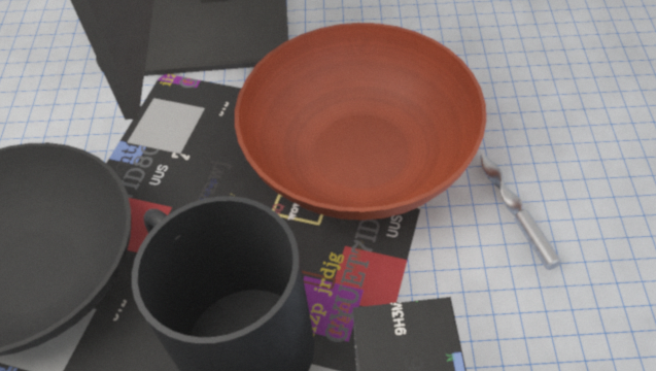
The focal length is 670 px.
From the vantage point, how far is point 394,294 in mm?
458

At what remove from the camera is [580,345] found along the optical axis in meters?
0.43

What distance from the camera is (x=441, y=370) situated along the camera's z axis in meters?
0.25

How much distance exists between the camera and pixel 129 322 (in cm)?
45.8

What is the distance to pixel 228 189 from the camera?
1.699 feet

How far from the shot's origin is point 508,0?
630mm

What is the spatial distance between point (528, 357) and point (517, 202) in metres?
0.11

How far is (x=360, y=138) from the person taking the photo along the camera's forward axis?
53.4 cm

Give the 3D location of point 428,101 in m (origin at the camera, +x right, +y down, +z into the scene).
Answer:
(0.081, -0.068, 0.536)

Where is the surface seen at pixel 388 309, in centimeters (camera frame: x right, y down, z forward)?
(2.4, 5.0, 26.7)

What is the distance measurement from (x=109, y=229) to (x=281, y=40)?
8.92 inches

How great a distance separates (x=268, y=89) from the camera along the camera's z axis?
1.734 feet

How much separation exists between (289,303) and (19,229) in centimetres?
26.0

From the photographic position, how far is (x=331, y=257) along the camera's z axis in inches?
18.81

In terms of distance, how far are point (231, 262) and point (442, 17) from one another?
1.076ft

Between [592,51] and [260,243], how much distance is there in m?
0.36

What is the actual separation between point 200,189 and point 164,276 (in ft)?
0.46

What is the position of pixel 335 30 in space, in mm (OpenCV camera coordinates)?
(6, -125, 539)
